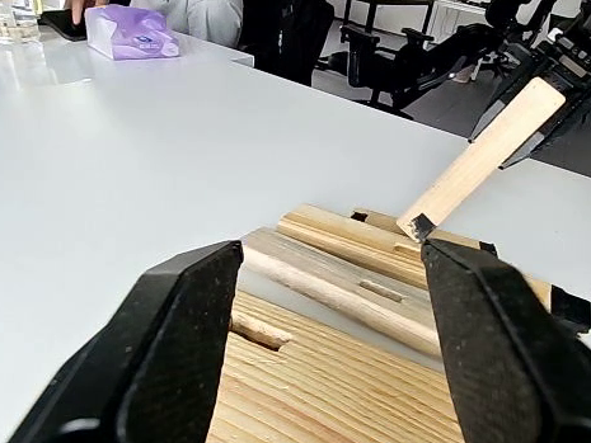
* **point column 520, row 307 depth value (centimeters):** 6.1
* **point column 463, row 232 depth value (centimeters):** 36.6
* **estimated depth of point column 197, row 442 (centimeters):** 7.2
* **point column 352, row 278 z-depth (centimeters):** 26.4
